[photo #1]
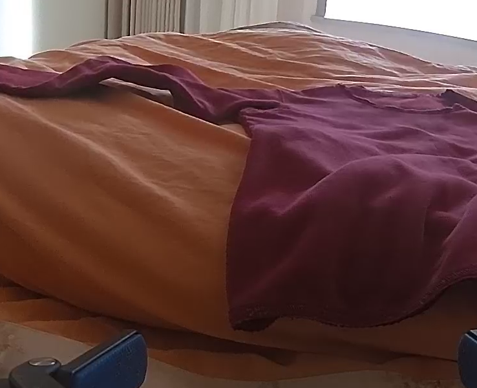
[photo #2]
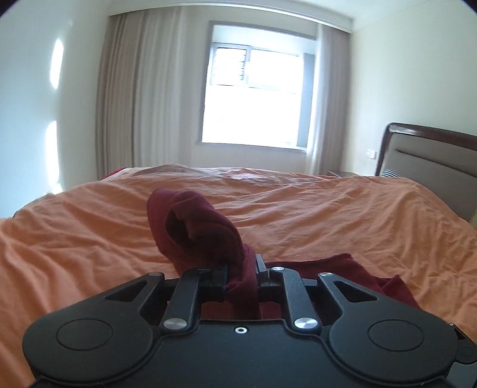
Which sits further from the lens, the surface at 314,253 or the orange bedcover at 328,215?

orange bedcover at 328,215

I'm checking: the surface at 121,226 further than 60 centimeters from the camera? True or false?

false

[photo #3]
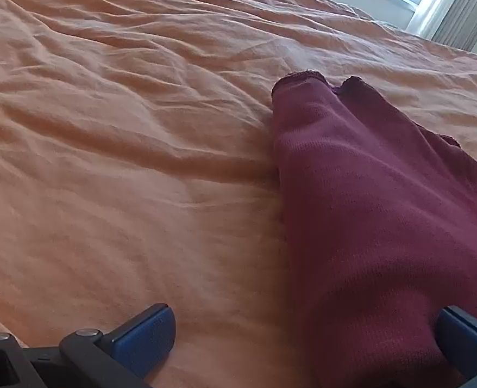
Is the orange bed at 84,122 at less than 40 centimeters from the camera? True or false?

true

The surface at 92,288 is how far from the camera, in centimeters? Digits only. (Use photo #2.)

27.7

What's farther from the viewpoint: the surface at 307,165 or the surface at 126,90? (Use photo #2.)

surface at 307,165

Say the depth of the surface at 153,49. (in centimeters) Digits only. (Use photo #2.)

209.6

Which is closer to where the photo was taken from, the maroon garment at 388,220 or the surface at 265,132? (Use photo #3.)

maroon garment at 388,220

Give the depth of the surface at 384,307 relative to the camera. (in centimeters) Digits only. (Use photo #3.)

13.4

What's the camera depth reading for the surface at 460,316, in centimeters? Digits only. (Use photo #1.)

27.9

